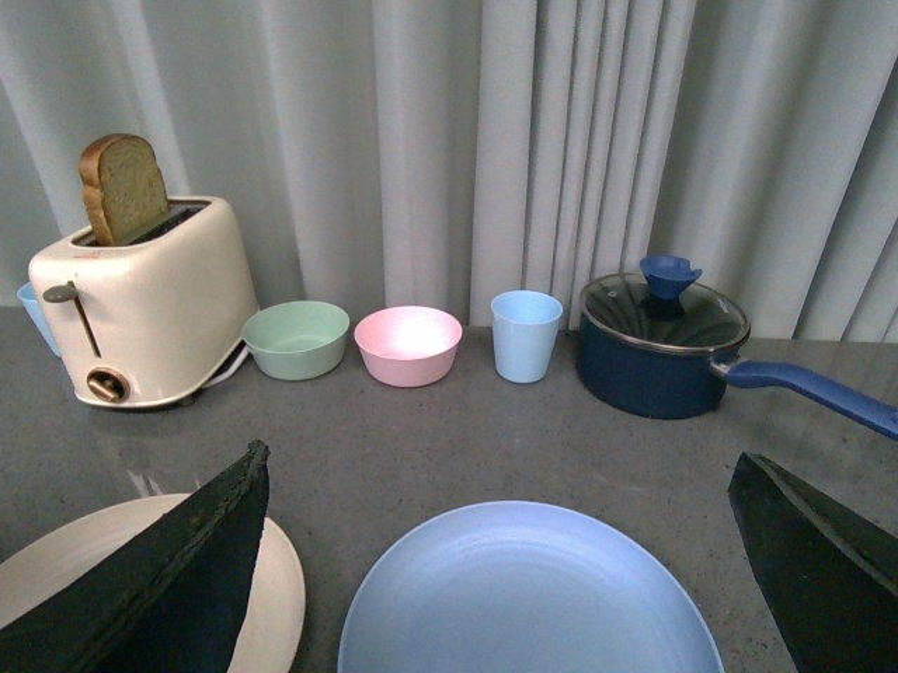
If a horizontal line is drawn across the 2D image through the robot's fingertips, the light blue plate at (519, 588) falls below it.
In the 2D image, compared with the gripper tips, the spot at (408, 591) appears lower.
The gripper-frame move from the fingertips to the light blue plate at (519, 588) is 0.04 m right, 0.27 m down and 0.17 m forward.
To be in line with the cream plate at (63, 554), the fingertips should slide 0.28 m left.
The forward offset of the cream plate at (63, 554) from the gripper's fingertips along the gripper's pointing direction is 0.18 m.
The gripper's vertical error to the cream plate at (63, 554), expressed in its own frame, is 0.25 m down.
